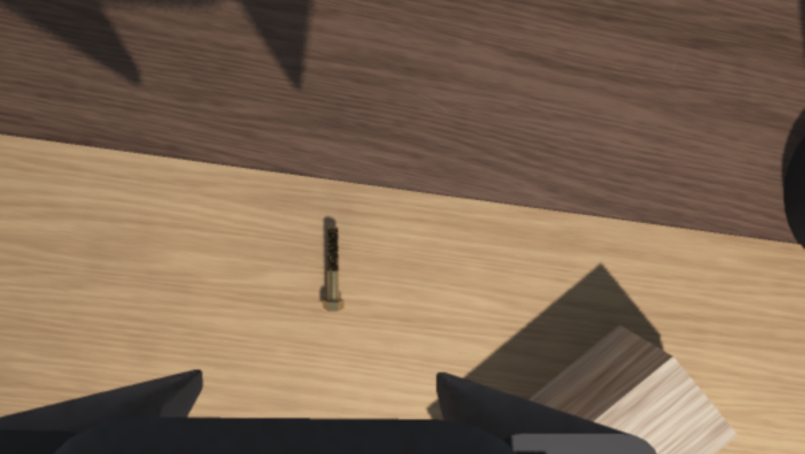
How far is point x=282, y=210 from the fingertips, broken down into sideways, up-down and forward-back? I need it in inches. Use a full sentence. -> My fingers reach point x=282, y=210 once I move 1.1 inches to the left, 1.4 inches up and 5.1 inches forward.
What's the forward offset of the bolt from the fingertips along the tool axis? I need it in inches. Use a full sentence. -> The forward distance from the fingertips along the gripper's pointing direction to the bolt is 4.8 inches.
